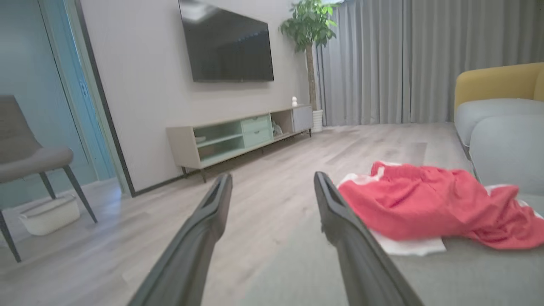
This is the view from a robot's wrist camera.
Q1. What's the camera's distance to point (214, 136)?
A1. Maybe 212.6 cm.

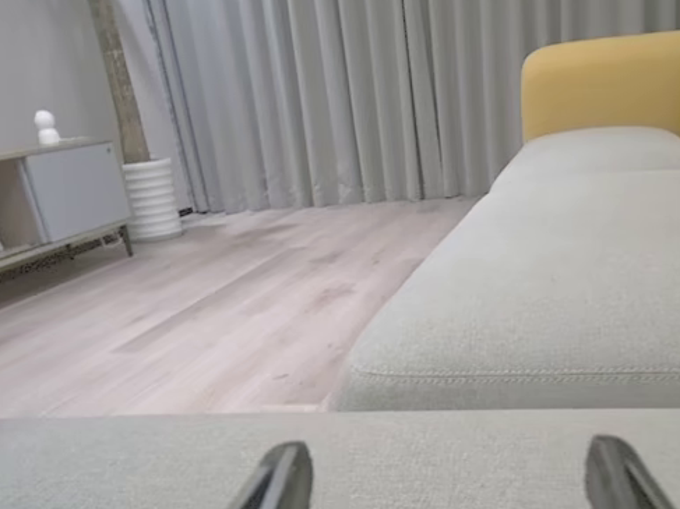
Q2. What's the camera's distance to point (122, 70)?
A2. Maybe 353.3 cm.

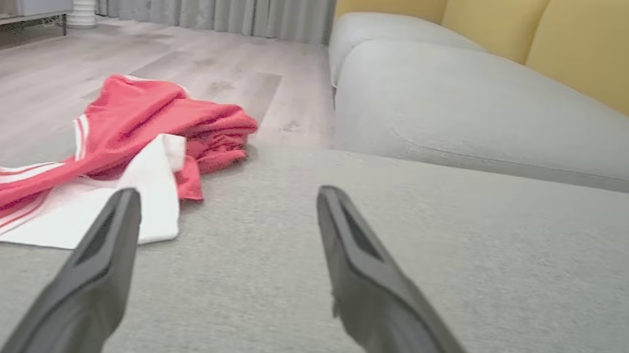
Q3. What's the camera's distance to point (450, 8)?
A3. Maybe 268.8 cm.

